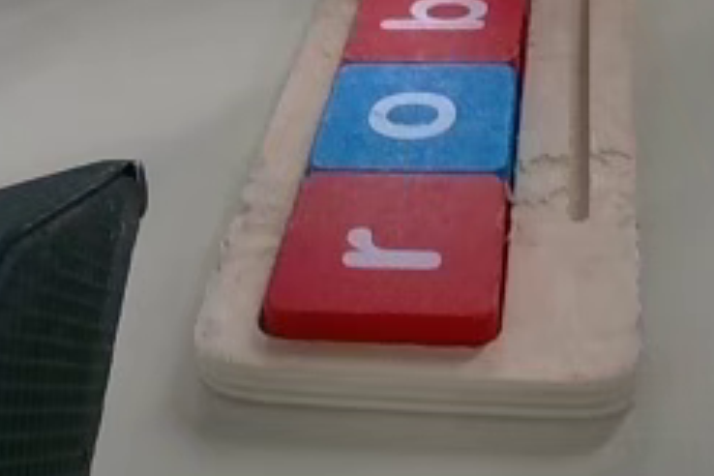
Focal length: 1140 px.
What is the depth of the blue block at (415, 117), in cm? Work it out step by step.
Real size ≈ 3.0 cm
Edge pixels: (327, 115), (516, 120)
Size in the image = √((516 − 327)² + (120 − 115)²) = 189 px
Depth = focal length × real size ÷ size in the image = 1140 × 3.0 ÷ 189 = 18.1 cm
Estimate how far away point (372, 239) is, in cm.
15.5
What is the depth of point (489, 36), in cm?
19.6
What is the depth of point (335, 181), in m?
0.166
